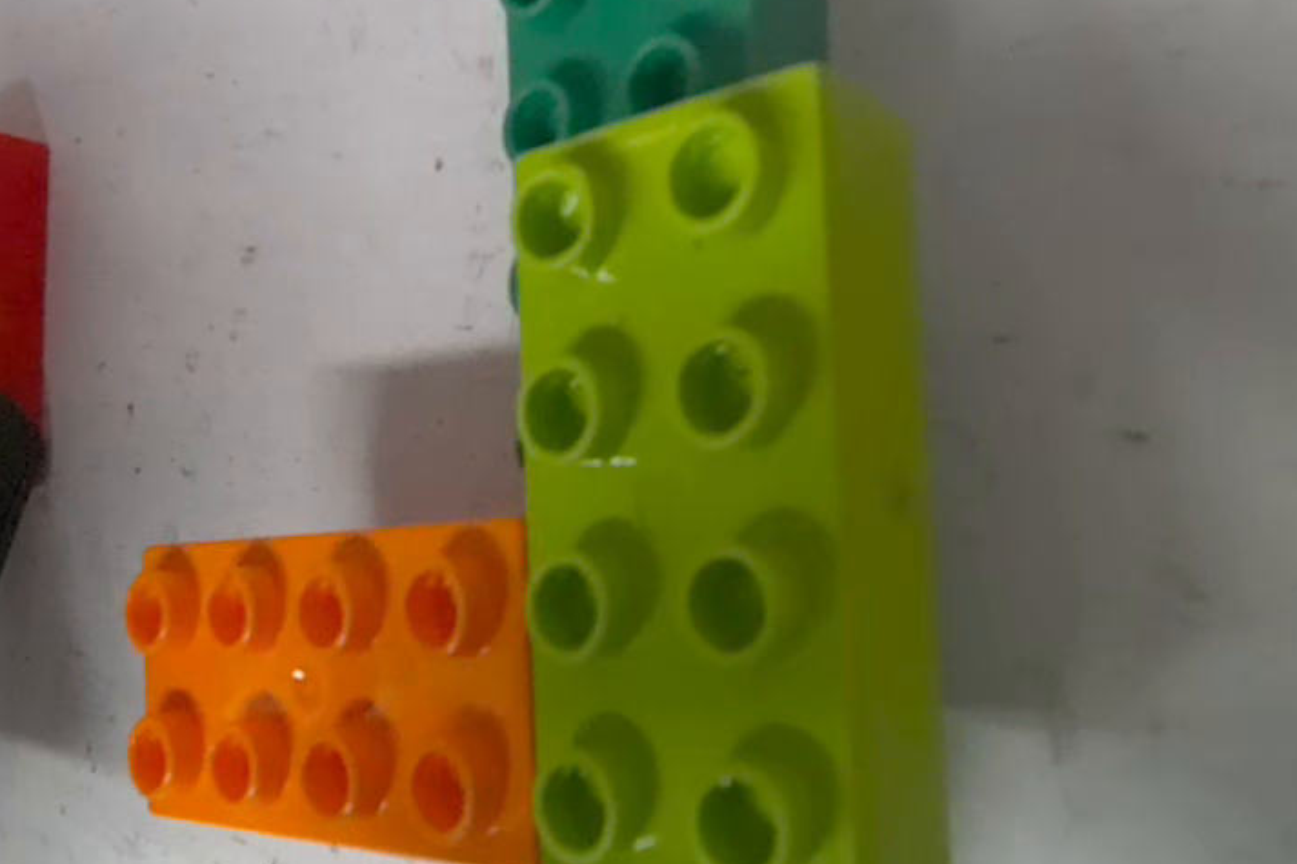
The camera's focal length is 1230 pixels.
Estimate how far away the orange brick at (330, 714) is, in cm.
12.7
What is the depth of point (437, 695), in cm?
12.7
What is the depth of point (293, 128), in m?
0.193
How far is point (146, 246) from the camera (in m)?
0.219
